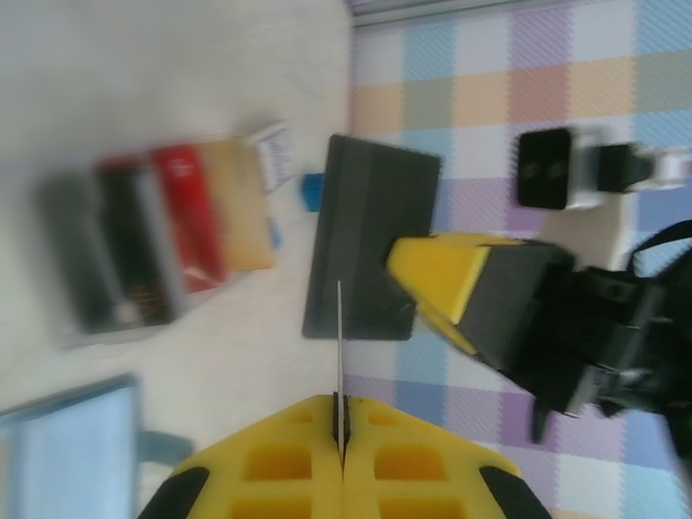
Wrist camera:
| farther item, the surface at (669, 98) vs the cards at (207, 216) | surface at (669, 98) |
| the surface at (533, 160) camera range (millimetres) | 220 |
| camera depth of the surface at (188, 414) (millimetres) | 346 |
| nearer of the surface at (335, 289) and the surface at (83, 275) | surface at (335, 289) |
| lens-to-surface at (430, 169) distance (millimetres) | 188 |
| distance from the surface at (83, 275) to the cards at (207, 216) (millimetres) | 74 |
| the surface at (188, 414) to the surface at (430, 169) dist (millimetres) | 282 |
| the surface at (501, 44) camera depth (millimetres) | 701 |
